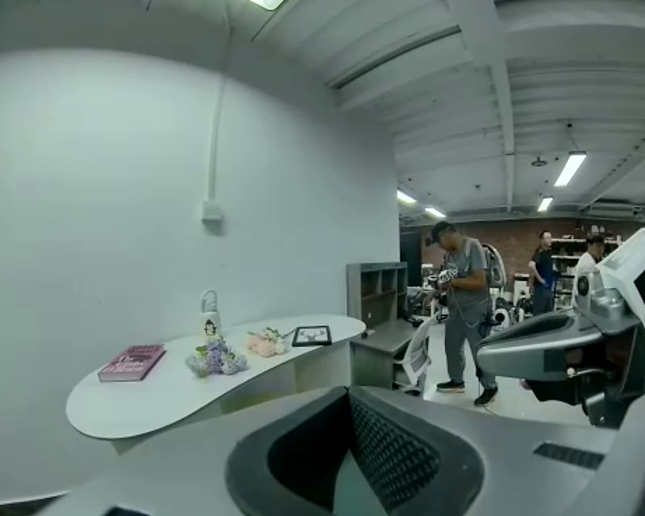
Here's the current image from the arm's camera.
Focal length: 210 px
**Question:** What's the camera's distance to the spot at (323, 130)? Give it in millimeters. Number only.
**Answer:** 1485

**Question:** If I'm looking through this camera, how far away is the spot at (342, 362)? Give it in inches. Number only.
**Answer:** 34.6

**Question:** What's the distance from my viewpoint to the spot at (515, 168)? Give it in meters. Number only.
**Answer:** 2.547

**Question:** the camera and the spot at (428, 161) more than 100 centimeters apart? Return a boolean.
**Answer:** True

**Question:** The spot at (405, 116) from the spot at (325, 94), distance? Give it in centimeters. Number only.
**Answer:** 98.8

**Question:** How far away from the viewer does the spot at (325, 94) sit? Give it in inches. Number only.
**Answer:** 59.3

